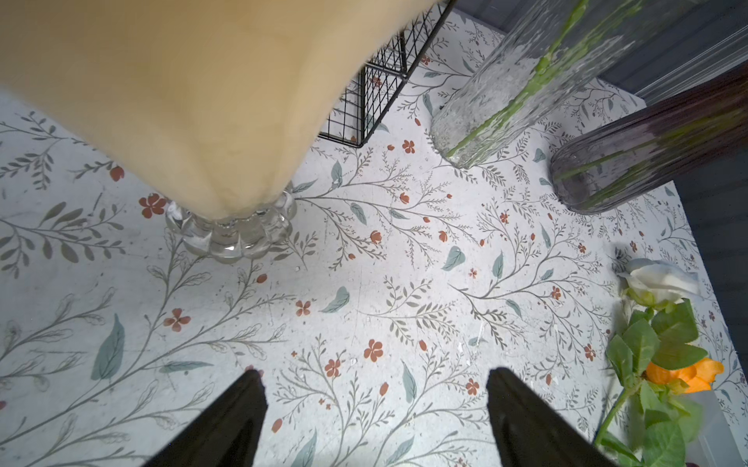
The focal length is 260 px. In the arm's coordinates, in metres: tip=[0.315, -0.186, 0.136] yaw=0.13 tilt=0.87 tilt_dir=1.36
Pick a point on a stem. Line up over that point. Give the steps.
Stem: at (632, 390)
Spot straight below the gripper: (315, 355)
Gap right in the image ≈ 0.349 m
Gap up in the image ≈ -0.044 m
Image right, in the arm's axes = (cos(yaw), sin(yaw)) = (cos(0.13), sin(0.13)) = (0.992, 0.130)
Image up, in the arm's axes = (-sin(yaw), cos(yaw)) = (-0.130, 0.992)
Move = gap right × image right + gap up × image up = 0.349 × (0.992, 0.130) + (-0.044) × (-0.130, 0.992) = (0.352, 0.002) m
Goal = tip + move = (0.315, -0.186) + (0.352, 0.002) = (0.667, -0.184) m
Distance to move = √(0.352² + 0.002²) = 0.352 m
Already lined up (within 0.02 m)? 0.352 ≥ 0.02, so no
